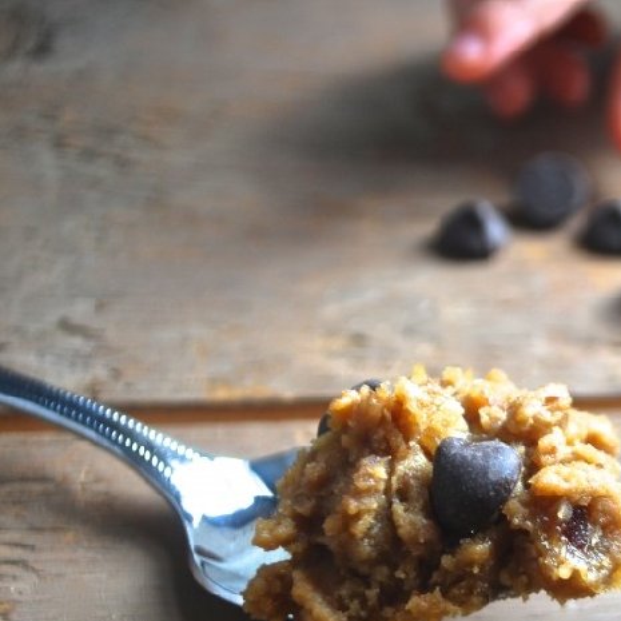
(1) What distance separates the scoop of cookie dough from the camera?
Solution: 17.4 centimetres.
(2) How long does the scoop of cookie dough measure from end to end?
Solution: 4.4 centimetres.
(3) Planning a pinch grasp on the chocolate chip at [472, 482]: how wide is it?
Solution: 1.1 centimetres.
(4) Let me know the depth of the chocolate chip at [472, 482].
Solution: 17.1 centimetres.
